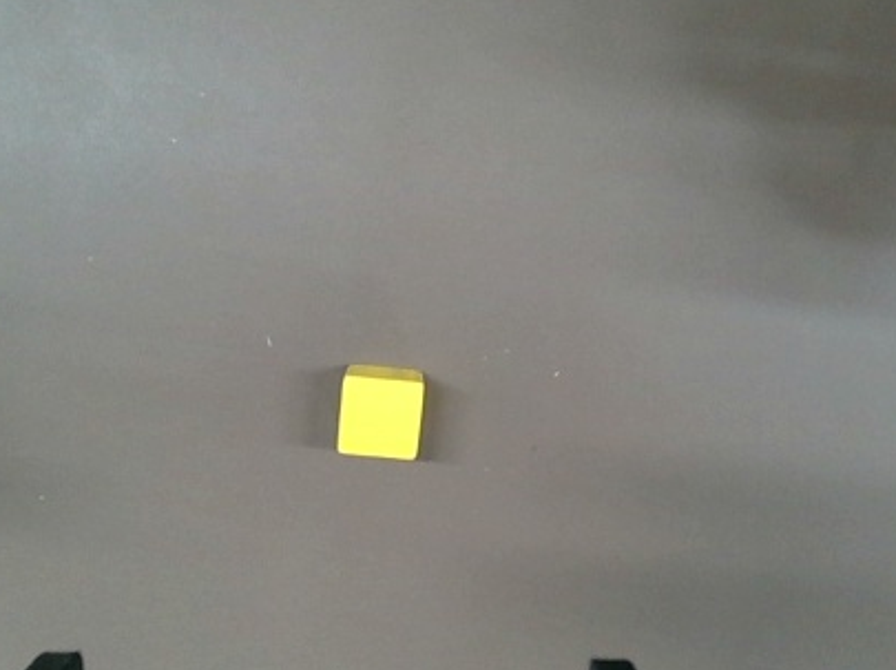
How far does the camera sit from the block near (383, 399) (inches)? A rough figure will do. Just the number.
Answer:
21
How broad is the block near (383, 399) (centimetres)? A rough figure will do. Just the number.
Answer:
5
